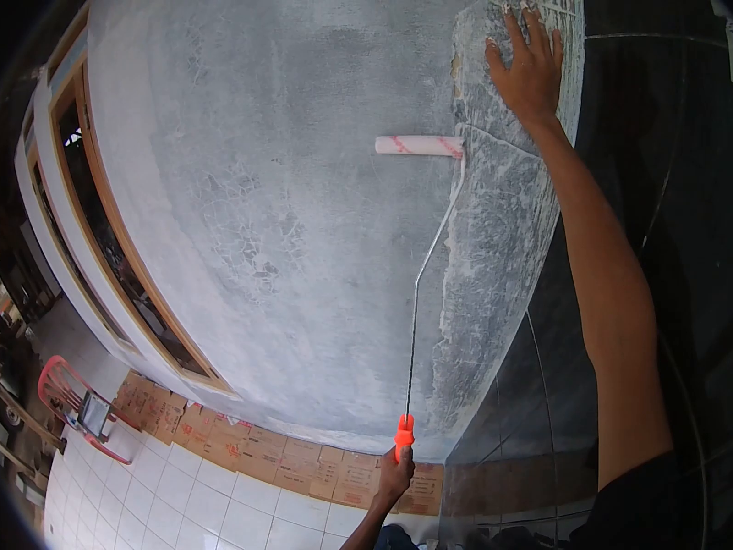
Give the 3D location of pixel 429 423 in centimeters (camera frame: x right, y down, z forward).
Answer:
(23.0, 56.1, 93.7)

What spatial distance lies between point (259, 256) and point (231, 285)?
0.15 m

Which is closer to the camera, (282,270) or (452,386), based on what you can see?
(282,270)

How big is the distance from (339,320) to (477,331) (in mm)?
308

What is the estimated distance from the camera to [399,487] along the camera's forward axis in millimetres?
394

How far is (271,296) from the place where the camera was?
2.048 ft

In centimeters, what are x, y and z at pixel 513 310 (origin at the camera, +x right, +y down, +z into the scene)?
(29.5, 7.0, 50.9)

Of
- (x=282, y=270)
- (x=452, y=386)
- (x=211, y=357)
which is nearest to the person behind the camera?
(x=282, y=270)

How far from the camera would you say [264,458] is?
137.7cm

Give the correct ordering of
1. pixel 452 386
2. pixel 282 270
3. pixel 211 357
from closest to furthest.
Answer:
1. pixel 282 270
2. pixel 452 386
3. pixel 211 357

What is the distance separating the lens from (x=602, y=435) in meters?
0.13

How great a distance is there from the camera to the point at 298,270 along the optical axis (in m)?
0.55

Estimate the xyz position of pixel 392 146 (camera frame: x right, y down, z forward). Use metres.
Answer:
(0.032, -0.167, 0.338)

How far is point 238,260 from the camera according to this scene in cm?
57.1

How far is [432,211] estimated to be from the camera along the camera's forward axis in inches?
16.27

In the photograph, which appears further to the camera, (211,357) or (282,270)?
(211,357)

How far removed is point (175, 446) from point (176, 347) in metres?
1.31

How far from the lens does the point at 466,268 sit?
18.59 inches

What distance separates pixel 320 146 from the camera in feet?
1.26

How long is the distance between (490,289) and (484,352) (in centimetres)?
20.7

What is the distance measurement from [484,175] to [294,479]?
170.1 centimetres

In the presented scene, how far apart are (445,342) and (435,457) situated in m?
1.09
